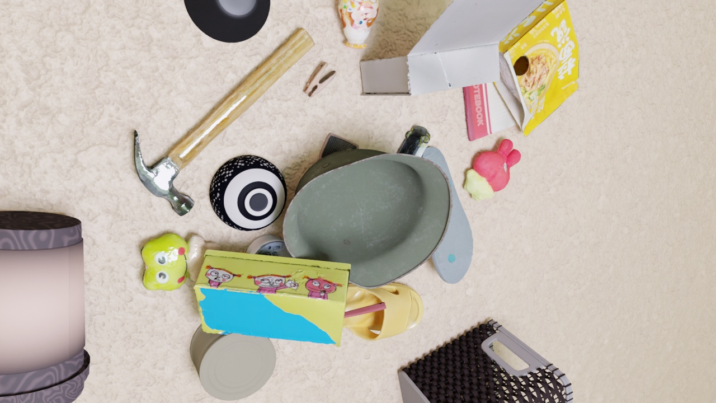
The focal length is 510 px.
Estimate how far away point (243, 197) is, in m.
0.760
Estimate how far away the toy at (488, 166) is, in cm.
101.0
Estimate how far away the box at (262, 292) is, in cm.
77.7
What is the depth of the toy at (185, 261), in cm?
78.3
